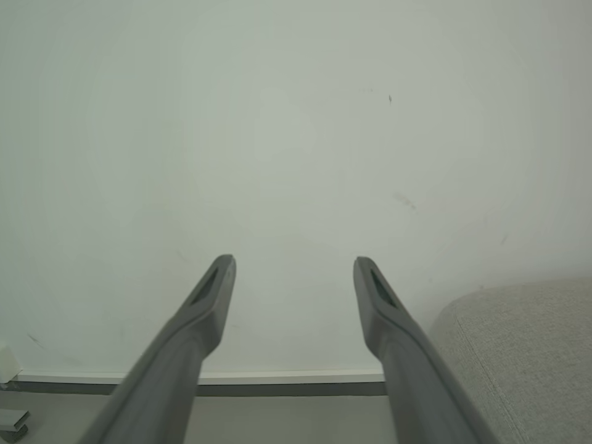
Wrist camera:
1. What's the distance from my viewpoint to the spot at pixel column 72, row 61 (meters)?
0.506
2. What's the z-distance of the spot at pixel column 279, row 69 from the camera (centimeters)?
47.2
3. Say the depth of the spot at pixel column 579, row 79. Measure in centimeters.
41.9
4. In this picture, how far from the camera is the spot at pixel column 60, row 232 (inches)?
24.1
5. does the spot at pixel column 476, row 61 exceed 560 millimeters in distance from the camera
No
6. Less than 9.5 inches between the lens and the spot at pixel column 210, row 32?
No
